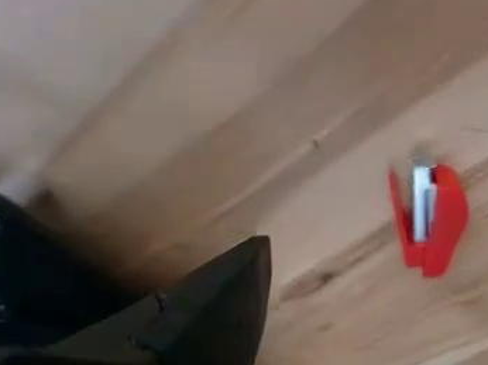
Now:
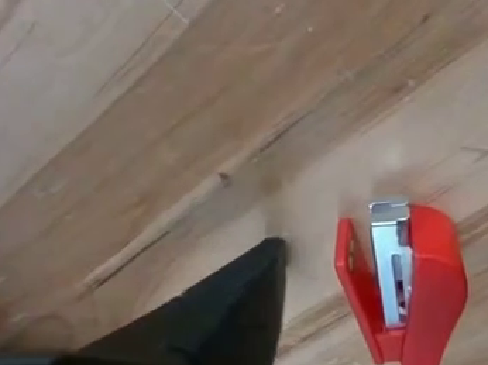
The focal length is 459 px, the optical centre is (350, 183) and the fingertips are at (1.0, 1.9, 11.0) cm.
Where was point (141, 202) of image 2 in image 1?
[260, 160]
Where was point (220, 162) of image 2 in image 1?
[317, 132]
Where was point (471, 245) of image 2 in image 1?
[469, 189]
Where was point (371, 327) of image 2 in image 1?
[406, 241]
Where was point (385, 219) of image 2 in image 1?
[422, 166]
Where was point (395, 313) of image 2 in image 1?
[422, 231]
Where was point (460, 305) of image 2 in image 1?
[461, 227]
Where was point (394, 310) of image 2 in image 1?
[421, 229]
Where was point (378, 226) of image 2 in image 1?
[418, 169]
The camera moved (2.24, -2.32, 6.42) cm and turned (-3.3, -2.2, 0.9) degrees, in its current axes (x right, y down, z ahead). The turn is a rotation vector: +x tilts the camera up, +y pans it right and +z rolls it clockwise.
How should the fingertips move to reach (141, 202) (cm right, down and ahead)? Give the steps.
Same point in image 1: (260, 160)
Lens distortion: small
With the camera's turn undone = (260, 160) rotated by (3.3, 2.2, -0.9) degrees = (277, 135)
Parallax in x = 277 - 141 = 136 px
Pixels from centre = 277 - 350 = -73 px
Depth = (focal length · move right - pixels from centre · move ahead) / parallax = (459 · 2.24 - (-73) · 6.42) / 136 = (1028.16 - (-468.66)) / 136 = 1496.82 / 136 = 11.0 cm
Right of the camera = (x - centre x) · depth / focal length = (141 - 350) · 11.0 / 459 = -5.0 cm
Down from the camera = (y - centre y) · depth / focal length = (202 - 183) · 11.0 / 459 = 0.5 cm
Offset = (right, down, depth) - fingertips = (-5.0, 0.5, 11.0) - (1.0, 1.9, 11.0) = (-6.0, -1.4, 0.0) cm
Between the fingers? no
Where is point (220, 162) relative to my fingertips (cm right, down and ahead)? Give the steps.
Same point in image 1: (317, 132)
Lens distortion: small
With the camera's turn undone = (317, 132) rotated by (3.3, 2.2, -0.9) degrees = (333, 106)
Parallax in x = 333 - 220 = 113 px
Pixels from centre = 333 - 350 = -17 px
Depth = (focal length · move right - pixels from centre · move ahead) / parallax = (459 · 2.24 - (-17) · 6.42) / 113 = (1028.16 - (-109.14)) / 113 = 1137.3 / 113 = 10.1 cm
Right of the camera = (x - centre x) · depth / focal length = (220 - 350) · 10.1 / 459 = -2.9 cm
Down from the camera = (y - centre y) · depth / focal length = (162 - 183) · 10.1 / 459 = -0.5 cm
Offset = (right, down, depth) - fingertips = (-2.9, -0.5, 10.1) - (1.0, 1.9, 11.0) = (-3.9, -2.4, -0.9) cm
Between the fingers? no
